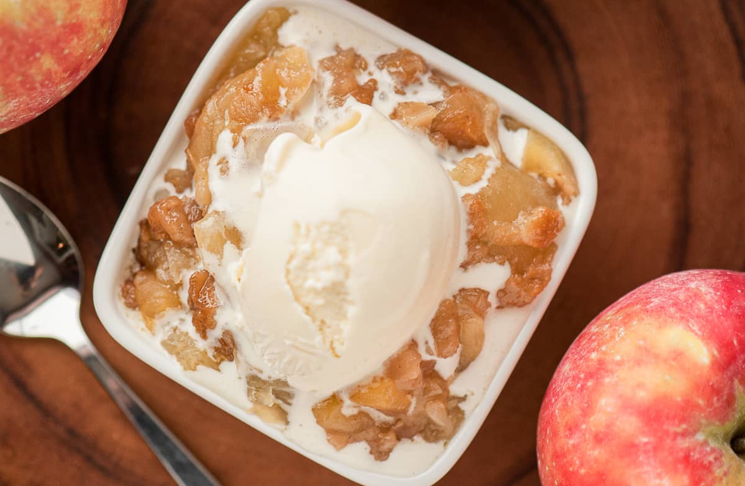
- the apple brown betty camera range: 0.263 metres.
- the vanilla ice cream scoop camera range: 0.239 metres.
- the chopped apple piece located at [247, 107] camera range: 0.258 metres.
- pixel [633, 15] camera range: 0.290 metres.
- pixel [702, 296] camera range: 0.247 metres.
- pixel [76, 296] camera range: 0.294 metres.
